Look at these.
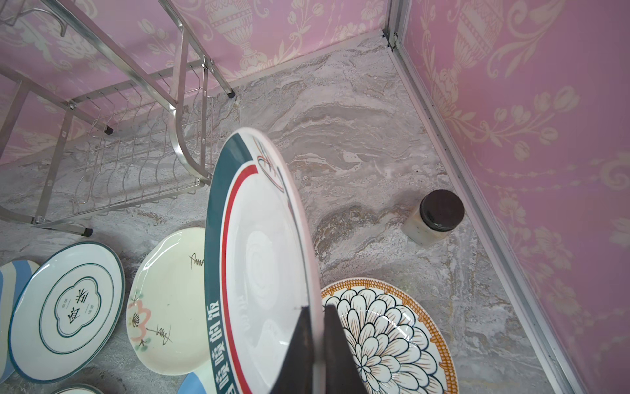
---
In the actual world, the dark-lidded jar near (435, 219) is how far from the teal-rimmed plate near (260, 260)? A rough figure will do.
Close to 19cm.
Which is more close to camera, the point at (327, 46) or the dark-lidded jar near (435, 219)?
It looks like the dark-lidded jar near (435, 219) is nearer.
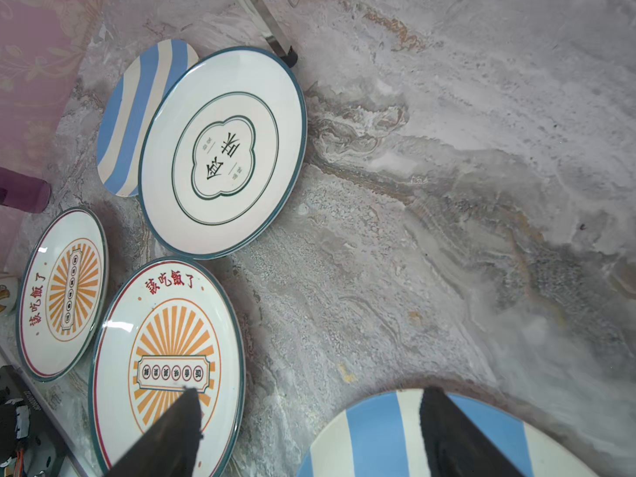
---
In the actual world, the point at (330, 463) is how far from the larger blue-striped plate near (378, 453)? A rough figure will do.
About 3cm, straight-line.
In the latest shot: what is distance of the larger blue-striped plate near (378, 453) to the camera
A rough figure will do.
Close to 19cm.
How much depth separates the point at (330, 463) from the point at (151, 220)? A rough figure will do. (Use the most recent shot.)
That's about 10cm.
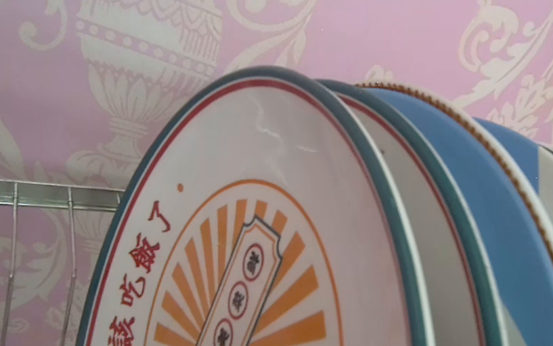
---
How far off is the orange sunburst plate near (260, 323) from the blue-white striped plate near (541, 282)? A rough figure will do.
It's about 8cm.
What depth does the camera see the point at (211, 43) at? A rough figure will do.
It's about 30cm away.
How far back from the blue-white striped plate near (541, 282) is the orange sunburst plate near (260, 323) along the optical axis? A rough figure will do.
Around 4cm, I think.
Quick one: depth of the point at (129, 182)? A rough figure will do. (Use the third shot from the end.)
Somewhere near 47cm.
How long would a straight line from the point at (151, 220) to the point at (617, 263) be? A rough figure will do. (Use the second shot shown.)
roughly 37cm
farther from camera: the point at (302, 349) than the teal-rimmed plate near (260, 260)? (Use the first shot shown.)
No
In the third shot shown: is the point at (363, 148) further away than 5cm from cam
Yes
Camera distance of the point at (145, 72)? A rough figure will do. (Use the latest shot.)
I'd say 30cm.
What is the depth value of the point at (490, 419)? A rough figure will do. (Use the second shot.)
17cm or so.
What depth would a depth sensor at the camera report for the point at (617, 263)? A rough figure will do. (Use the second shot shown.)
The depth is 16cm.
